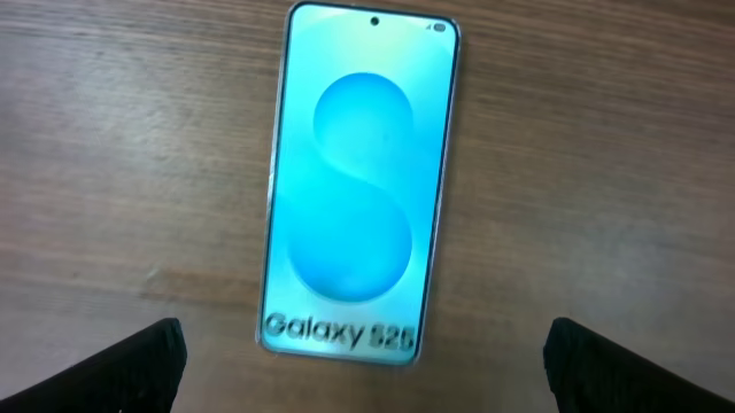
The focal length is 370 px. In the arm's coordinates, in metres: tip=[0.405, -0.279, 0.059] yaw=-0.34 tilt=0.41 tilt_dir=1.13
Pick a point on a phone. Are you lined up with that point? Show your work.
Phone: pixel (365, 87)
Spot straight below the gripper: (359, 280)
Error right in the image ≈ 0.003 m
Error up in the image ≈ 0.079 m
Image right, in the arm's axes = (cos(yaw), sin(yaw)) = (cos(-0.34), sin(-0.34)) = (0.943, -0.333)
Image up, in the arm's axes = (-sin(yaw), cos(yaw)) = (0.333, 0.943)
Move = error right × image right + error up × image up = 0.003 × (0.943, -0.333) + 0.079 × (0.333, 0.943) = (0.029, 0.073) m
Goal = tip + move = (0.405, -0.279) + (0.029, 0.073) = (0.434, -0.206) m
Length of the move = √(0.029² + 0.073²) = 0.079 m
Lined up (within 0.02 m)? 0.079 ≥ 0.02, so no
